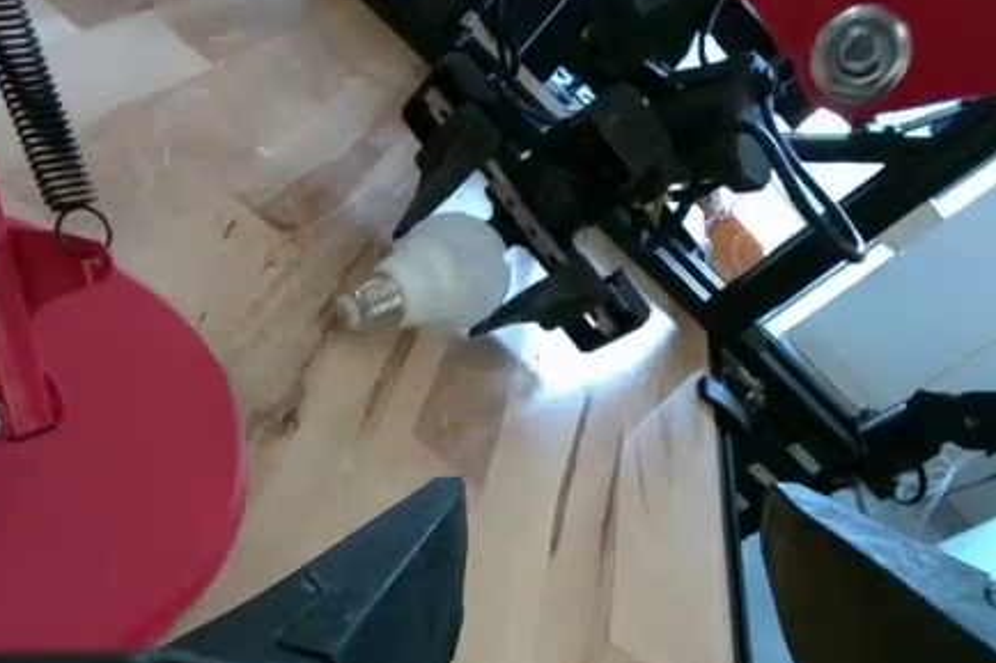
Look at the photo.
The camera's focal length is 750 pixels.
Is the bulb leftward or rightward of the gripper? -> left
Tell me how much farther the gripper must advance to line up with the bulb. Roughly is fine. -> approx. 264mm
